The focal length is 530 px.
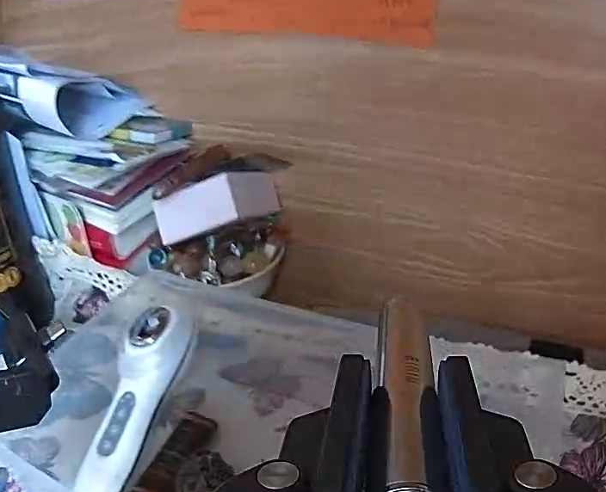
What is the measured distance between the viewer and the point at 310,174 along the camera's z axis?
38.3 cm

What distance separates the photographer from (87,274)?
0.37 m

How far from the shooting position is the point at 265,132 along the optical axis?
383 millimetres

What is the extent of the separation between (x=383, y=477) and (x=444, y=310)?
0.31 m

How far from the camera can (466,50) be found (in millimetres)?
297

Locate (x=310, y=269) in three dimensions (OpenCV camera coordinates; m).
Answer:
(0.006, 0.018, 0.416)

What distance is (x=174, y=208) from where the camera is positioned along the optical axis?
1.175 ft

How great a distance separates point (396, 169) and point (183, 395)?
20.2 centimetres

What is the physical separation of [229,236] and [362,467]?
29.0cm

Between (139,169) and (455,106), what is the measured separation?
0.695 ft

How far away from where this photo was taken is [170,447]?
0.26 m

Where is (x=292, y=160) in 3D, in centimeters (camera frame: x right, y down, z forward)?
(-0.9, -6.2, 38.3)

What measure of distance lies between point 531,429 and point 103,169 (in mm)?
306

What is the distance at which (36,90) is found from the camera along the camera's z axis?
30.8cm

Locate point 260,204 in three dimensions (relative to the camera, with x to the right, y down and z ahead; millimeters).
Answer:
(-30, -29, 373)

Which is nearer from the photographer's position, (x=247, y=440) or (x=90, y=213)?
(x=247, y=440)

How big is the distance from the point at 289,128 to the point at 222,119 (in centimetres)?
5.7

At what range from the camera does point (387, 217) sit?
0.37 m

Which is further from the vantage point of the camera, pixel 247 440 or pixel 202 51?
pixel 202 51

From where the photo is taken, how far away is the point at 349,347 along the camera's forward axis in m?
0.32

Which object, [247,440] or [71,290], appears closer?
[247,440]
